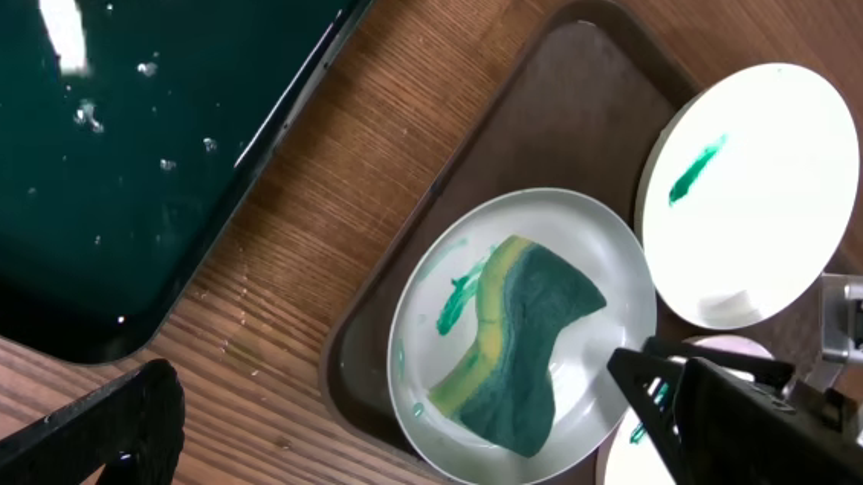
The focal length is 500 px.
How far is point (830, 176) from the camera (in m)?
0.354
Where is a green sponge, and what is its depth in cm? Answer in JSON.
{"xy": [536, 293], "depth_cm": 28.0}
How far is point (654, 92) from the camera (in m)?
0.331
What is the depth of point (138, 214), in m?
0.232
